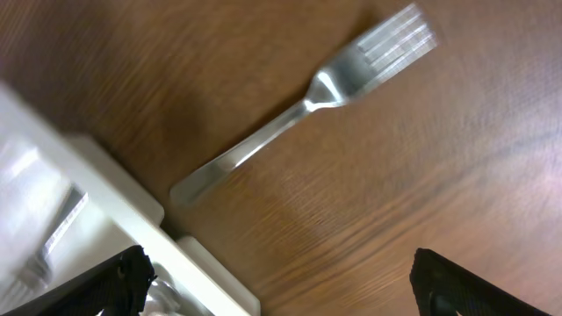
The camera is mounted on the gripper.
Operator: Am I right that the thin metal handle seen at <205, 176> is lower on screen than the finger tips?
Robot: nope
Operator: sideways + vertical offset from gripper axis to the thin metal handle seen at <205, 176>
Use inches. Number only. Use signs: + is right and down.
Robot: [-2.0, 1.0]
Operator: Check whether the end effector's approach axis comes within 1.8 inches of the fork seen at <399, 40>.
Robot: nope
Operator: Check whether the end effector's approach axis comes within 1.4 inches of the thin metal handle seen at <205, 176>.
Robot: nope
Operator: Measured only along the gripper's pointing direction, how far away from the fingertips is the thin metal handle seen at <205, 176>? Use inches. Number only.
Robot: 4.1
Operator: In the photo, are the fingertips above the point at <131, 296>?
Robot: yep
